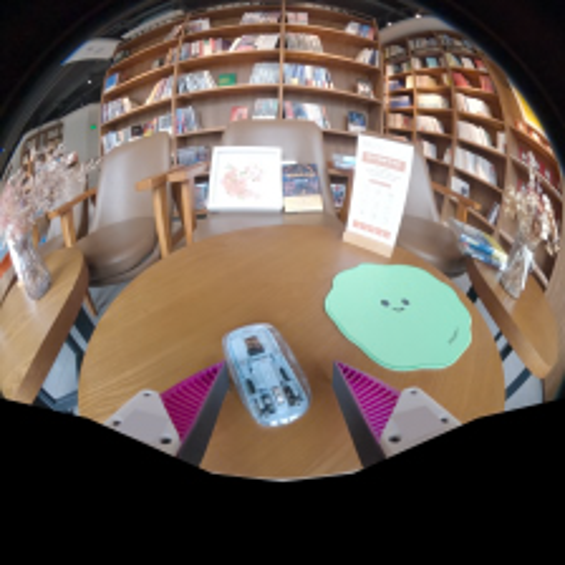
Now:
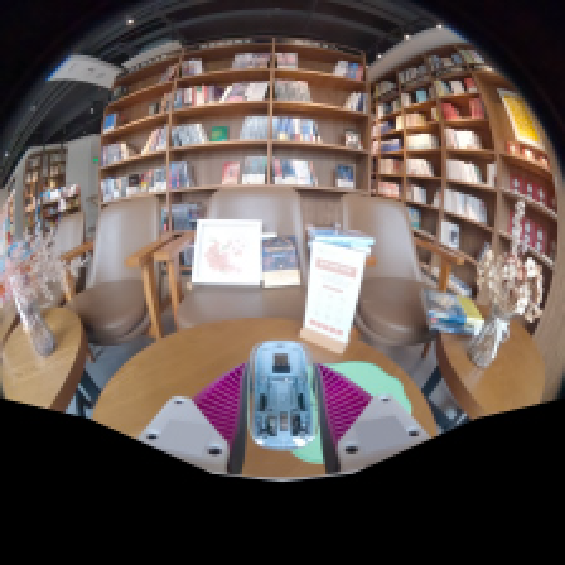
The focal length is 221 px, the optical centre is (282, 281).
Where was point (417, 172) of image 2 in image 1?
[427, 129]
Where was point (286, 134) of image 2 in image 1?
[297, 80]
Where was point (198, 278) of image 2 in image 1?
[213, 204]
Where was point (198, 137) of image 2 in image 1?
[205, 83]
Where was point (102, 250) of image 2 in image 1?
[106, 193]
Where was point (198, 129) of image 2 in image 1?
[205, 76]
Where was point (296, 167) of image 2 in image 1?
[308, 110]
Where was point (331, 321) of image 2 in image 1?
[378, 221]
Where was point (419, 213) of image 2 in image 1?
[429, 167]
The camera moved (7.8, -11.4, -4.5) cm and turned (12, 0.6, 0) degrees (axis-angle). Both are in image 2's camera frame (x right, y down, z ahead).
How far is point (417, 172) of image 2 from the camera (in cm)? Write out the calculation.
In image 1: (427, 129)
Lens distortion: too large to triangulate
Depth ~ 216.9 cm
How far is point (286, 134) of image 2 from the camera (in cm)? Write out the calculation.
In image 1: (297, 80)
Lens distortion: too large to triangulate
Depth ~ 152.0 cm
